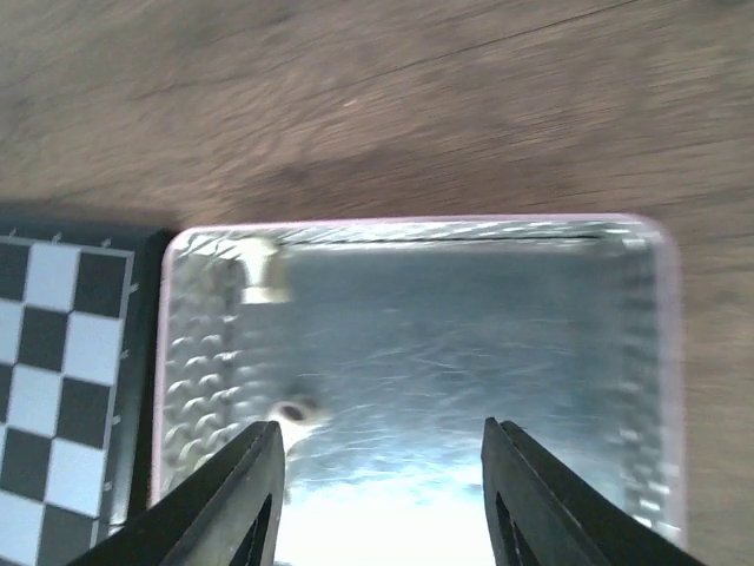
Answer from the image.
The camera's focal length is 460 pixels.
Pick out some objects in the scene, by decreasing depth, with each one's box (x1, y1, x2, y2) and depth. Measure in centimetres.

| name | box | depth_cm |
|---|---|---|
| black white chessboard | [0, 221, 167, 566] | 22.7 |
| clear plastic tray | [152, 216, 684, 566] | 19.7 |

